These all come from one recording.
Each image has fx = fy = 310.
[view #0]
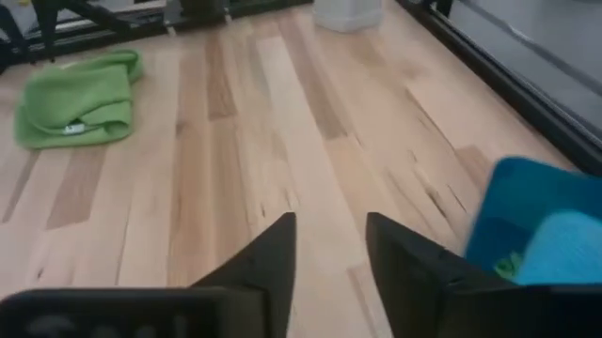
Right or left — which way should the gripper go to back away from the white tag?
right
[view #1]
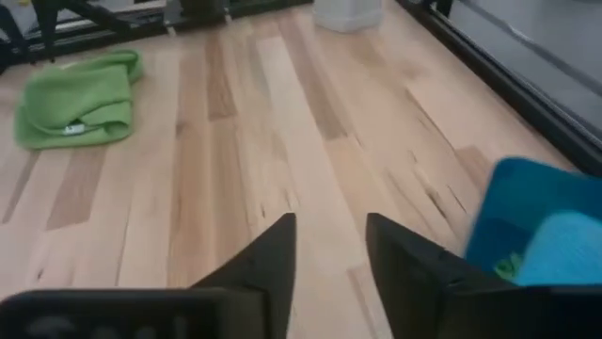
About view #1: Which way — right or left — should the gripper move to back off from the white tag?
right
